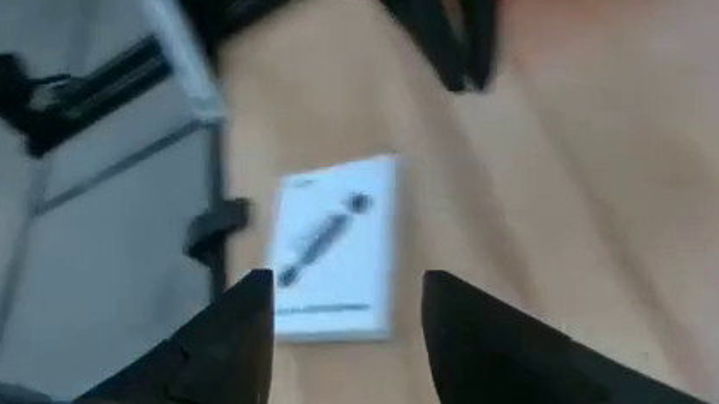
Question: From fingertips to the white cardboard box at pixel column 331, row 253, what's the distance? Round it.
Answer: 9 inches

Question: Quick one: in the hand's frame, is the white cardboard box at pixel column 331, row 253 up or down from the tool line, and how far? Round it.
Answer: down 4 inches

